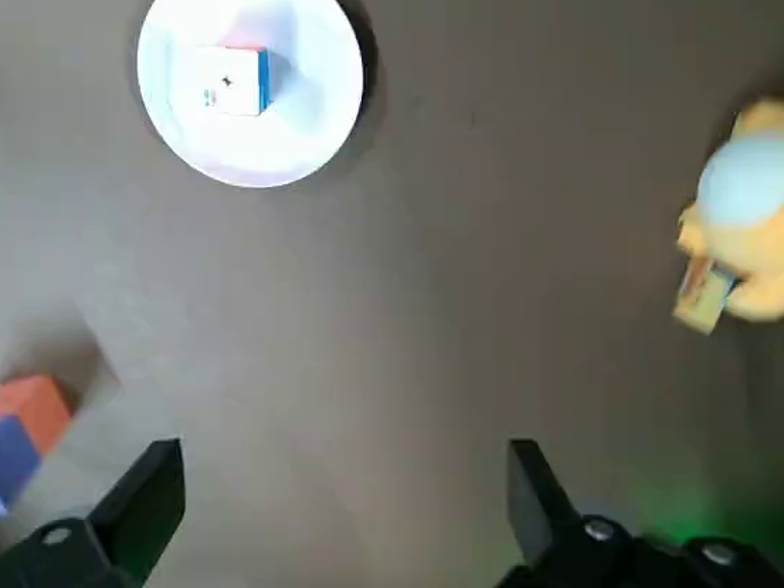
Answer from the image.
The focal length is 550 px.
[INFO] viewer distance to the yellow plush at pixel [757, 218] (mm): 414
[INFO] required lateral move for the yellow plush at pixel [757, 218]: right
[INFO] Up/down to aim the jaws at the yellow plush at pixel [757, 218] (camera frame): up
